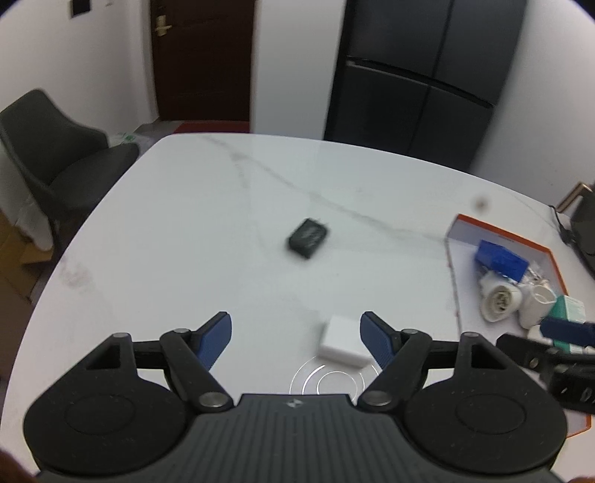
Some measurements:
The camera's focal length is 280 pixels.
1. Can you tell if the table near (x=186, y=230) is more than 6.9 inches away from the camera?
yes
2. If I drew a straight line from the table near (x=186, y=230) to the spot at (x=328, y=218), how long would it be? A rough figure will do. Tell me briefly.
Close to 8 inches.
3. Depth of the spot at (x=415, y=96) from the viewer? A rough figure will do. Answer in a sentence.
I'd say 42 inches.
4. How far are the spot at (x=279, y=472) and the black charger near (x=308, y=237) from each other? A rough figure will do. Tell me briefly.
Estimated: 12 inches.
